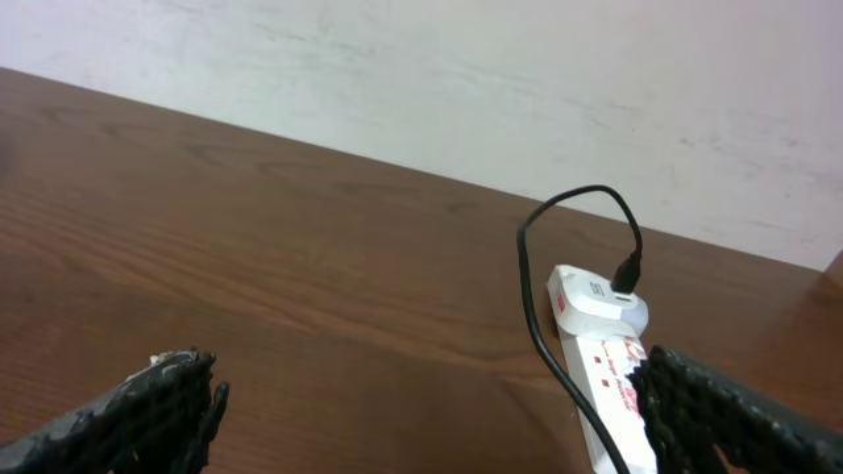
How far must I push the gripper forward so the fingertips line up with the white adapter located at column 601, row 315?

19.9 cm

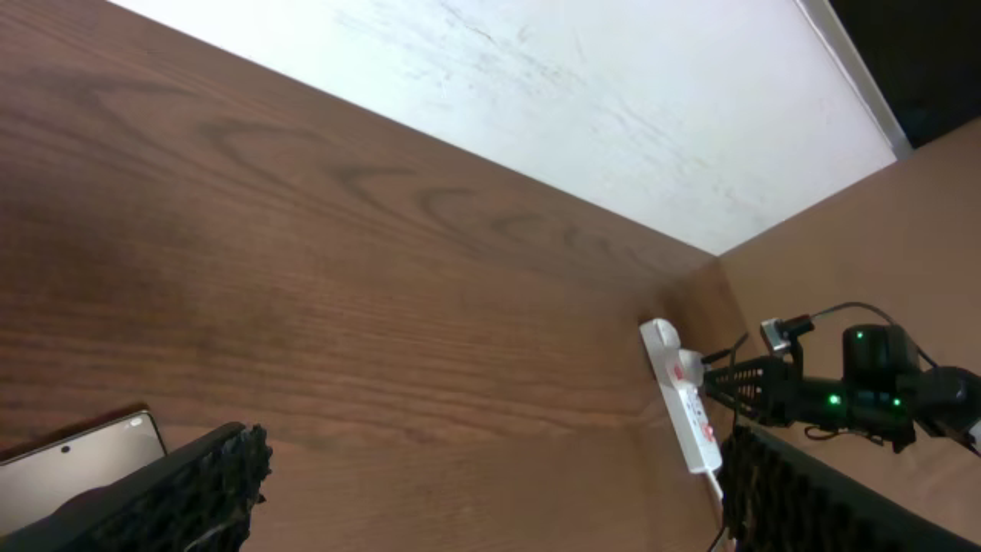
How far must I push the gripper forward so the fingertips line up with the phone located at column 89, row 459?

11.2 cm

